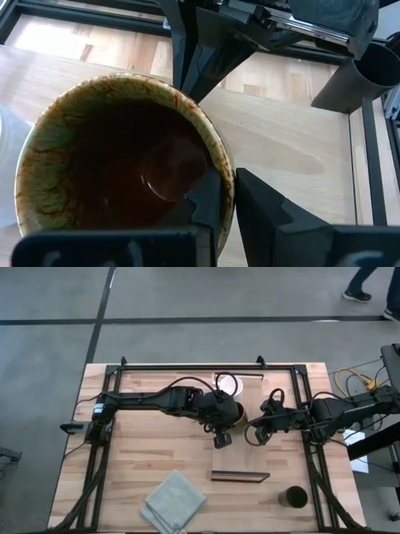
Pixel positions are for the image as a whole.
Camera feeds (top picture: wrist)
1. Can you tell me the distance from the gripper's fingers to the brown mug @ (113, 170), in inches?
3.2
